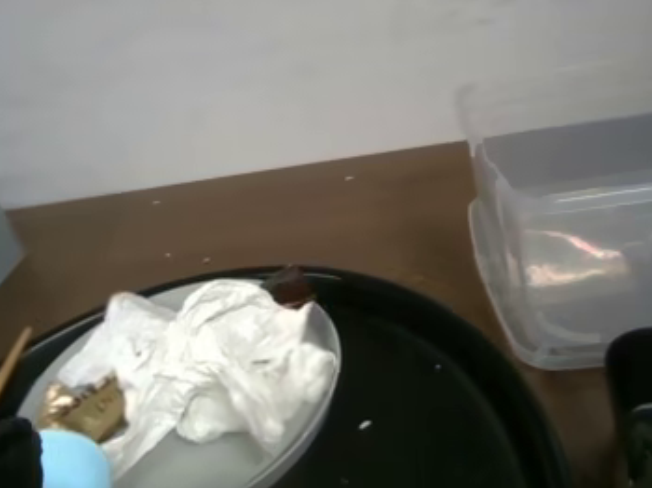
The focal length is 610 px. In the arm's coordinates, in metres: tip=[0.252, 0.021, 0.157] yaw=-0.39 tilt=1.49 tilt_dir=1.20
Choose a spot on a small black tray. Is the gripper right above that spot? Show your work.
Small black tray: at (451, 475)
Going straight down, the gripper lands: below the picture
Error right in the picture ~ 0.026 m
Error up in the picture ~ 0.121 m
Picture right, in the arm's axes = (cos(yaw), sin(yaw)) = (cos(-0.39), sin(-0.39)) = (0.925, -0.380)
Picture up, in the arm's axes = (-sin(yaw), cos(yaw)) = (0.380, 0.925)
Move = error right * picture right + error up * picture up = 0.026 * (0.925, -0.380) + 0.121 * (0.380, 0.925) = (0.070, 0.102) m
Goal = tip + move = (0.252, 0.021) + (0.070, 0.102) = (0.322, 0.123) m
Distance to move = sqrt(0.070**2 + 0.102**2) = 0.124 m
Lined up (within 0.02 m)? 0.124 >= 0.02, so no
